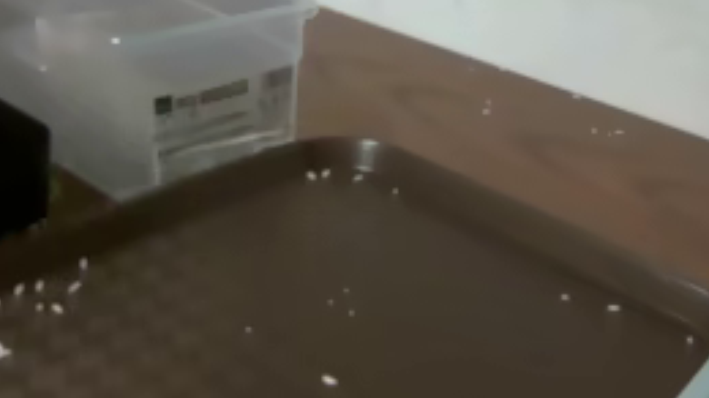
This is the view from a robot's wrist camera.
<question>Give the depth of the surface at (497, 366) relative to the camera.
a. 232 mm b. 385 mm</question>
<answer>b. 385 mm</answer>
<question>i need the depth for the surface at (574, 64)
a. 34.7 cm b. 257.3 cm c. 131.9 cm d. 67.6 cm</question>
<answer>d. 67.6 cm</answer>
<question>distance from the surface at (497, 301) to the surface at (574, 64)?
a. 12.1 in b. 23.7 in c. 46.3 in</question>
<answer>a. 12.1 in</answer>
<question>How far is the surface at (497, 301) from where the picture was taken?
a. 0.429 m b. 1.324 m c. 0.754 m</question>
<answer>a. 0.429 m</answer>
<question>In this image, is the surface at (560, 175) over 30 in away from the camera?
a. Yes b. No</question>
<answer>b. No</answer>
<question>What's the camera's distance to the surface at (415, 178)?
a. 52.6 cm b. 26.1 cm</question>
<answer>a. 52.6 cm</answer>
